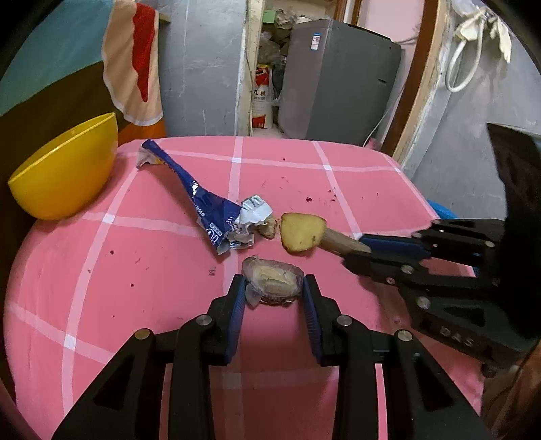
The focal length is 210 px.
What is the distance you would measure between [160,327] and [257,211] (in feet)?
0.31

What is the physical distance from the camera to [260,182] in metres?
0.20

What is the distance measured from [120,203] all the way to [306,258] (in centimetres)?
16.4

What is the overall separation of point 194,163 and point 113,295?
15.2 centimetres

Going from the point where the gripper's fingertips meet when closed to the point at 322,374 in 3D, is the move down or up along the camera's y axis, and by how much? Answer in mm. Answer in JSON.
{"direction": "down", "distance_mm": 45}

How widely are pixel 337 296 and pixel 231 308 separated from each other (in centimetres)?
7.3

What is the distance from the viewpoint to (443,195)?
2.229 ft

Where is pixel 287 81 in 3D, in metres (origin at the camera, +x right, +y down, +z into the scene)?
(0.103, -0.964, 1.113)

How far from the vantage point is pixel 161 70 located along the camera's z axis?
393 mm

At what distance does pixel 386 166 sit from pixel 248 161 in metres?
0.18

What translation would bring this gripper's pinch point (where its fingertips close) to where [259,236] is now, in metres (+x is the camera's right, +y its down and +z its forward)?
(-0.009, -0.028, 0.025)

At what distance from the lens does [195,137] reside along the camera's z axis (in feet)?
0.80

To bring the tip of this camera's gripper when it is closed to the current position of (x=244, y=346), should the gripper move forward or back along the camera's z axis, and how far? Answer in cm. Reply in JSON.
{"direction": "back", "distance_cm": 3.2}

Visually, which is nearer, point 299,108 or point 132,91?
point 132,91

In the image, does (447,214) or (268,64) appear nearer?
(447,214)

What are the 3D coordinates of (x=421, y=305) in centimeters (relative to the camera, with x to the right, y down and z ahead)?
(7.4, 3.8, 7.8)

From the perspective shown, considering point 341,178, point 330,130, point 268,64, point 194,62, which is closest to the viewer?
point 341,178

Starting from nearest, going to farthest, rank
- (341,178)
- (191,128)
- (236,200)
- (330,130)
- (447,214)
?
(236,200)
(341,178)
(447,214)
(191,128)
(330,130)

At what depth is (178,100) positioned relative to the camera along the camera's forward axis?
482 mm

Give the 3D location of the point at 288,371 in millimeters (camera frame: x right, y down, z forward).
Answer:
(9, 76, 91)

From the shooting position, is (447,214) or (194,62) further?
(194,62)

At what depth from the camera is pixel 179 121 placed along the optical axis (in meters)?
0.53

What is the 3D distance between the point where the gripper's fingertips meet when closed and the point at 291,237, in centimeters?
3.5

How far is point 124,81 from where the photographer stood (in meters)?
0.22

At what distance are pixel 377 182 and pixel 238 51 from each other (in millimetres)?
518

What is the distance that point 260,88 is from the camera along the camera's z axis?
122.9 cm

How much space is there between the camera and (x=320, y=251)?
0.15 meters
